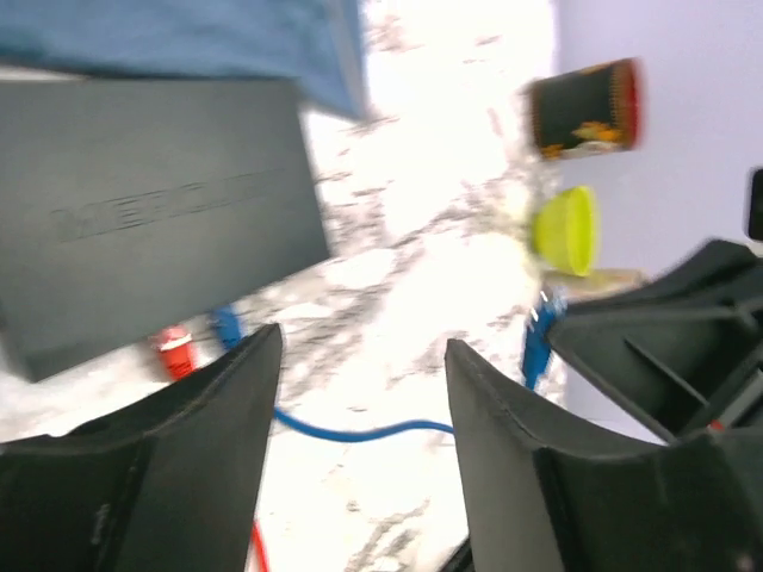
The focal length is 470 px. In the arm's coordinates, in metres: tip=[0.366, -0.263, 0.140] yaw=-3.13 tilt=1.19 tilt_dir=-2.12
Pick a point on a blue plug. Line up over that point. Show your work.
Blue plug: pixel (223, 321)
Spot straight below the gripper: (187, 337)
Gap right in the picture ≈ 0.018 m
Gap up in the picture ≈ 0.007 m
Picture right, in the arm's axes = (cos(yaw), sin(yaw)) = (cos(-3.13), sin(-3.13)) = (-1.000, -0.012)
Picture up, in the arm's axes = (-sin(yaw), cos(yaw)) = (0.012, -1.000)
Move = gap right * picture right + gap up * picture up = 0.018 * (-1.000, -0.012) + 0.007 * (0.012, -1.000) = (-0.018, -0.007) m
New position = tip + move = (0.366, -0.263) + (-0.018, -0.007) = (0.348, -0.270) m
Distance to move = sqrt((-0.018)^2 + (-0.007)^2) = 0.019 m
Lined up before the move (within 0.02 m)? 0.019 < 0.02, so yes
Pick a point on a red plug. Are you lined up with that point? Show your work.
Red plug: pixel (173, 342)
Spot straight below the gripper: (187, 337)
Gap right in the picture ≈ -0.006 m
Gap up in the picture ≈ -0.002 m
Picture right, in the arm's axes = (cos(yaw), sin(yaw)) = (cos(-3.13), sin(-3.13)) = (-1.000, -0.012)
Picture up, in the arm's axes = (-sin(yaw), cos(yaw)) = (0.012, -1.000)
Move = gap right * picture right + gap up * picture up = -0.006 * (-1.000, -0.012) + (-0.002) * (0.012, -1.000) = (0.006, 0.002) m
New position = tip + move = (0.366, -0.263) + (0.006, 0.002) = (0.372, -0.261) m
Distance to move = sqrt(0.006^2 + 0.002^2) = 0.006 m
Lined up (within 0.02 m)? 0.006 < 0.02, so yes
